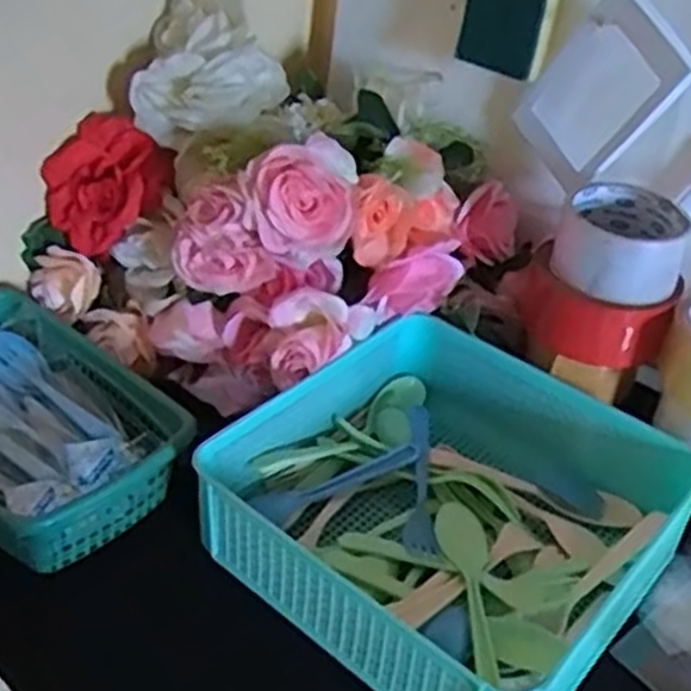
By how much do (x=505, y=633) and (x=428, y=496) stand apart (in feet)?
0.364

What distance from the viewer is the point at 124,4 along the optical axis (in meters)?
0.723

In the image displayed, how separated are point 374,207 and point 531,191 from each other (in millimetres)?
186

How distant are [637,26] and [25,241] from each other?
499 mm

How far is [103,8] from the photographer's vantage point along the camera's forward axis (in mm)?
695

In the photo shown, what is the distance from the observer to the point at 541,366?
2.231ft

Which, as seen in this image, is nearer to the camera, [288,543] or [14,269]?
[288,543]

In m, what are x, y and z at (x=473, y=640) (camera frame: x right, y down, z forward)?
(0.075, 0.173, 0.539)

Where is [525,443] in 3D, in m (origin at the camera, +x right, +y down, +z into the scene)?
(0.143, 0.078, 0.719)

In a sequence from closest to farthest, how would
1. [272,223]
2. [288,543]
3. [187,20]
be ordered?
[288,543]
[272,223]
[187,20]

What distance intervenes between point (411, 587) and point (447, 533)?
51 millimetres

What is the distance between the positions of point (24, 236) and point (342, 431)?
12.04 inches

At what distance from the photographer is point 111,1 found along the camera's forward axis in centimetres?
70.1

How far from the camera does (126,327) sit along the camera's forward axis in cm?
71.7

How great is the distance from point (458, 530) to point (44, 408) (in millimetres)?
317

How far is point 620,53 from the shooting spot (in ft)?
2.093

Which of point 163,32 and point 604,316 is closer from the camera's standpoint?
point 604,316

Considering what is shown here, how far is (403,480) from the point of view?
641 mm

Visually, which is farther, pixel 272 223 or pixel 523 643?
pixel 272 223

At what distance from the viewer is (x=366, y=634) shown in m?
0.507

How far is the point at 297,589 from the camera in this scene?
1.758 feet

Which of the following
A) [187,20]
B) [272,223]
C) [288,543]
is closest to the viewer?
[288,543]

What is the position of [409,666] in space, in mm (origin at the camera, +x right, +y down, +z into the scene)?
(34, 173, 493)
